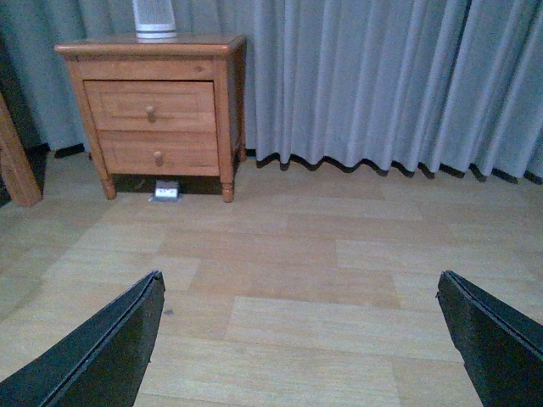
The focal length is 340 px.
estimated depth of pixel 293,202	118 cm
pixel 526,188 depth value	127 cm
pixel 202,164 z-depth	106 cm
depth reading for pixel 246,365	66 cm
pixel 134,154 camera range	105 cm
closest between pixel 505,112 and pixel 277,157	pixel 505,112
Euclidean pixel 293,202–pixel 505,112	79 cm
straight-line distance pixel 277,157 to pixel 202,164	50 cm
